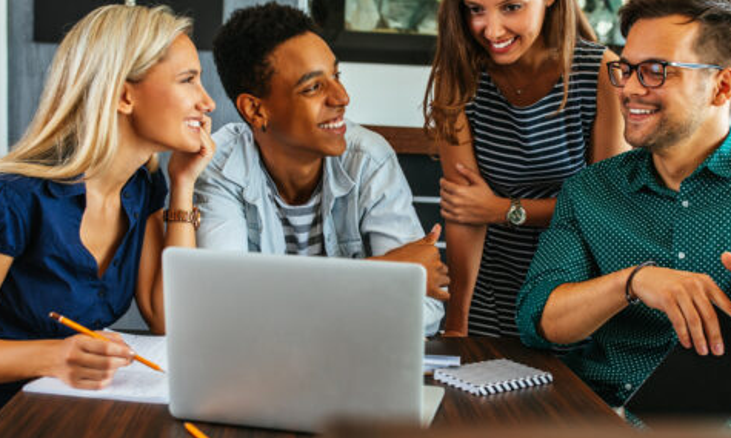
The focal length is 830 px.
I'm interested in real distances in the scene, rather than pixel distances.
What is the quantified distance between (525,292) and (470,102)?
627 millimetres

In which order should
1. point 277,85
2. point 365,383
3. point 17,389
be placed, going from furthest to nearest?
1. point 277,85
2. point 17,389
3. point 365,383

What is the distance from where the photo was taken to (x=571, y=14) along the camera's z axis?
1939 millimetres

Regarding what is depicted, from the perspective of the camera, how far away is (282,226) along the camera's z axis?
2065 mm

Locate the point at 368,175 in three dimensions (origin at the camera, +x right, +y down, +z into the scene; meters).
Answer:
(0.01, -0.11, 2.08)

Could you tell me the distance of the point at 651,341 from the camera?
158 centimetres

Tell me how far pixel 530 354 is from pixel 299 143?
0.81 metres

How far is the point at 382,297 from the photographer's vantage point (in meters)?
0.99

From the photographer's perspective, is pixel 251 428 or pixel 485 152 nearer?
pixel 251 428

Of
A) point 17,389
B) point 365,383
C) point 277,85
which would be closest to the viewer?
point 365,383

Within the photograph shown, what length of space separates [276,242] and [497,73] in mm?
693

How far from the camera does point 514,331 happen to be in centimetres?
211

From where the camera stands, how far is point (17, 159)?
1592mm

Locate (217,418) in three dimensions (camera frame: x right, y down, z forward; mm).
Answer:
(-196, 265, 1100)

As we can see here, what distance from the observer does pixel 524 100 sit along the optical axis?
2.04 metres

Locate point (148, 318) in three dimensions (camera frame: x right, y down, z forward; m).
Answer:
(-0.47, 0.22, 1.81)

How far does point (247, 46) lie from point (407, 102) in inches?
56.5

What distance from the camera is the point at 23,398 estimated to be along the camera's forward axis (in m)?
1.17

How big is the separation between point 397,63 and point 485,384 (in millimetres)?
2355

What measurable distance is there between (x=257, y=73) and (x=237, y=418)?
117cm

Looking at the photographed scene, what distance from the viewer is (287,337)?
1035 mm

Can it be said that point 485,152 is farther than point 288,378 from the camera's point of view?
Yes

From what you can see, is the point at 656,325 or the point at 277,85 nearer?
the point at 656,325
